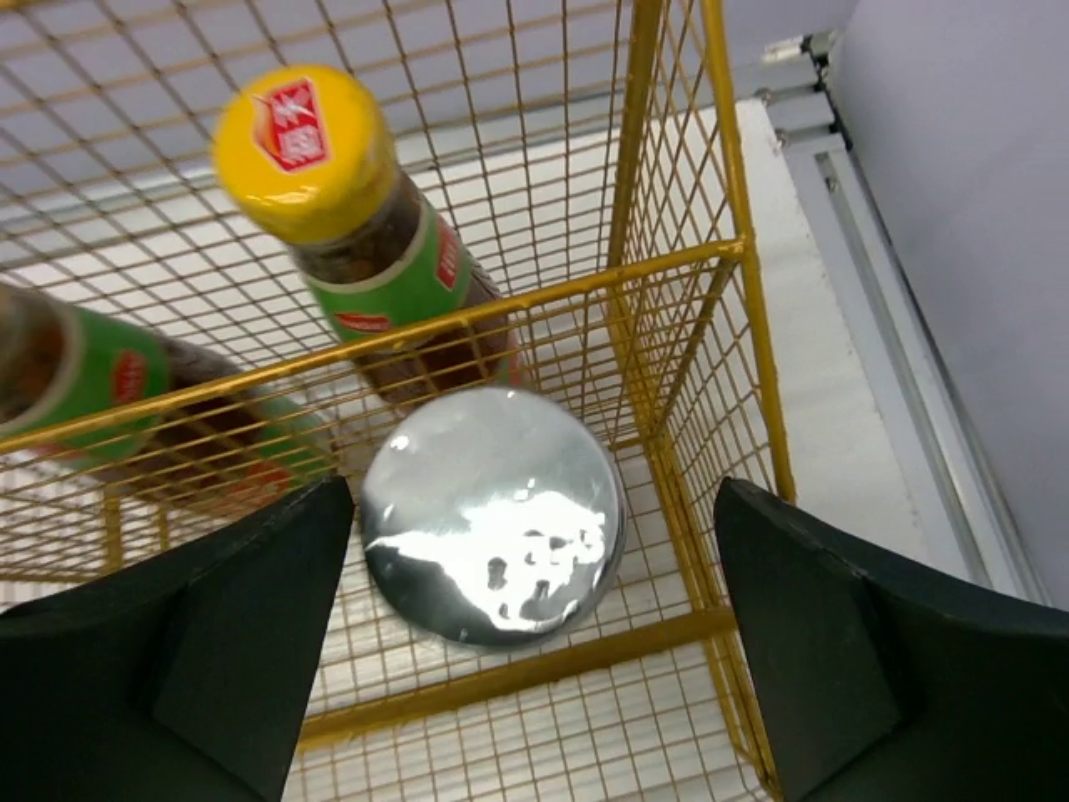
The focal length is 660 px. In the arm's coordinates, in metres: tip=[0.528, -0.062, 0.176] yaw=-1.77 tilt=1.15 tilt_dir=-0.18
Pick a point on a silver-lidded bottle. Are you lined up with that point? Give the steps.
Silver-lidded bottle: at (495, 513)
Where the gripper would land if lowered vertically: (529, 490)
Gap right in the image ≈ -0.006 m
Gap up in the image ≈ -0.006 m
Image right, in the arm's axes = (cos(yaw), sin(yaw)) = (cos(-1.77), sin(-1.77)) = (-0.198, -0.980)
Image up, in the arm's axes = (-sin(yaw), cos(yaw)) = (0.980, -0.198)
Move = gap right · image right + gap up · image up = -0.006 · (-0.198, -0.980) + (-0.006) · (0.980, -0.198) = (-0.005, 0.007) m
Goal = tip + move = (0.528, -0.062) + (-0.005, 0.007) = (0.523, -0.055) m
Length of the move = √((-0.005)² + 0.007²) = 0.009 m
Lined up (within 0.02 m)? 0.009 < 0.02, so yes
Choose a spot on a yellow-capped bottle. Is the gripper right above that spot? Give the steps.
Yellow-capped bottle: at (334, 201)
Where the gripper would land if lowered vertically: (529, 490)
Gap right in the image ≈ -0.030 m
Gap up in the image ≈ 0.044 m
Image right, in the arm's axes = (cos(yaw), sin(yaw)) = (cos(-1.77), sin(-1.77)) = (-0.198, -0.980)
Image up, in the arm's axes = (-sin(yaw), cos(yaw)) = (0.980, -0.198)
Move = gap right · image right + gap up · image up = -0.030 · (-0.198, -0.980) + 0.044 · (0.980, -0.198) = (0.049, 0.021) m
Goal = tip + move = (0.528, -0.062) + (0.049, 0.021) = (0.577, -0.041) m
Length of the move = √(0.049² + 0.021²) = 0.053 m
Lined up (within 0.02 m)? 0.053 ≥ 0.02, so no
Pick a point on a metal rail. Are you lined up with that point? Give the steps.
Metal rail: at (902, 370)
Where the gripper would land if lowered vertically: (529, 490)
Gap right in the image ≈ 0.187 m
Gap up in the image ≈ 0.091 m
Image right, in the arm's axes = (cos(yaw), sin(yaw)) = (cos(-1.77), sin(-1.77)) = (-0.198, -0.980)
Image up, in the arm's axes = (-sin(yaw), cos(yaw)) = (0.980, -0.198)
Move = gap right · image right + gap up · image up = 0.187 · (-0.198, -0.980) + 0.091 · (0.980, -0.198) = (0.052, -0.201) m
Goal = tip + move = (0.528, -0.062) + (0.052, -0.201) = (0.580, -0.263) m
Length of the move = √(0.052² + (-0.201)²) = 0.208 m
Lined up (within 0.02 m)? 0.208 ≥ 0.02, so no
